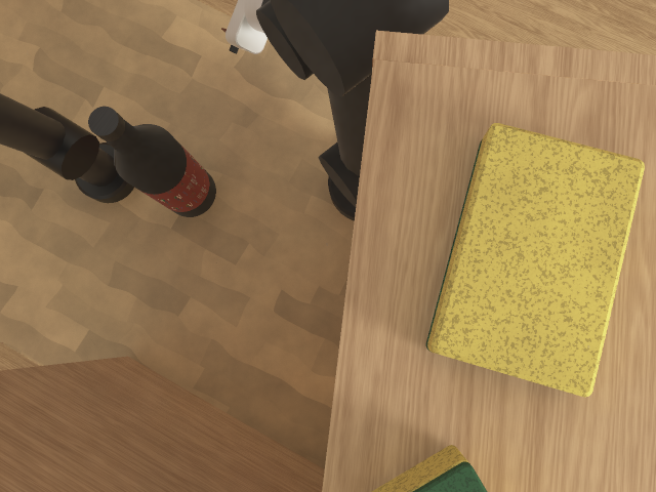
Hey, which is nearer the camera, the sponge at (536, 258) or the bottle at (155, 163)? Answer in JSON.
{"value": "sponge"}
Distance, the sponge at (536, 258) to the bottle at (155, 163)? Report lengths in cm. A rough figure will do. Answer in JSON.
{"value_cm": 51}
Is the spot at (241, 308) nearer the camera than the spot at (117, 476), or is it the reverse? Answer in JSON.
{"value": "spot at (117, 476)"}
